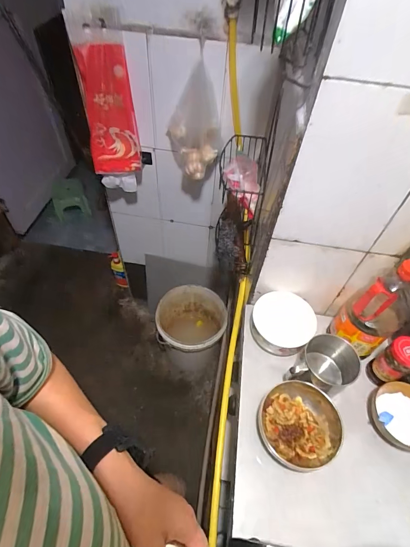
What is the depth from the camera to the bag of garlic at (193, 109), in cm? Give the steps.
Edges: (200, 40), (215, 160)
Physical span across the line of sight: about 32.6 cm
Span in pixels = sqrt((215 - 200)^2 + (160 - 40)^2) = 121 px
Focal length: about 310 px
Distance from the camera = focal length * physical span / span in pixels = 310 * 32.6 / 121 = 83.5 cm
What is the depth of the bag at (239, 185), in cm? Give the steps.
Edges: (242, 153), (249, 219)
Physical span across the line of sight: about 14.5 cm
Span in pixels = sqrt((249 - 242)^2 + (219 - 153)^2) = 66 px
Distance from the camera = focal length * physical span / span in pixels = 310 * 14.5 / 66 = 68.1 cm
